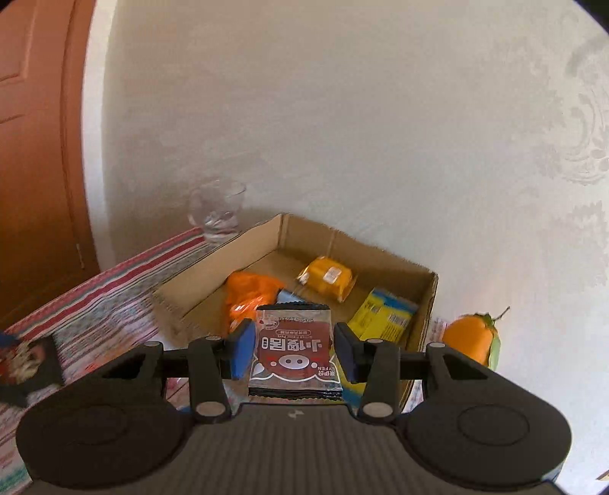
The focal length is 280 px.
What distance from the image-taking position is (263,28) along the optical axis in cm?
33.9

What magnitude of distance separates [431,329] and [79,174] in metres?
1.00

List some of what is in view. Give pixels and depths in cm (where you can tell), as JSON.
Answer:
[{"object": "orange fruit", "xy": [470, 340], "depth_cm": 28.6}, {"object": "black bag", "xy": [26, 362]}, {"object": "brown door", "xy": [34, 152]}, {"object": "box", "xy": [423, 316], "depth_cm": 29.8}]

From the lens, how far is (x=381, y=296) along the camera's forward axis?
0.37m

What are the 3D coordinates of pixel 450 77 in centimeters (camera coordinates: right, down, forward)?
(19.3, -22.8, 25.9)

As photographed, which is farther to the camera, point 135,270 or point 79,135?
point 79,135

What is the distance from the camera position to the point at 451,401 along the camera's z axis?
0.05 m

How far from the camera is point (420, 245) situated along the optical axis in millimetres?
374

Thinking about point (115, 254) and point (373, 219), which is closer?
point (373, 219)

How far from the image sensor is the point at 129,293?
1.116 feet

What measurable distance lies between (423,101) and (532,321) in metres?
0.36

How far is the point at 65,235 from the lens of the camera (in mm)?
698

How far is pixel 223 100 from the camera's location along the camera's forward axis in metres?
0.43

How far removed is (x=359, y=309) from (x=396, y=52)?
0.34 metres

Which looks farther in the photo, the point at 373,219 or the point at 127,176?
the point at 127,176

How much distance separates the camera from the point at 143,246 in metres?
0.76

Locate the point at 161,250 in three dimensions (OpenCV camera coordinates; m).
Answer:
(-0.223, -0.018, 0.434)

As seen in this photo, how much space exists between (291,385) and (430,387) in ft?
0.22
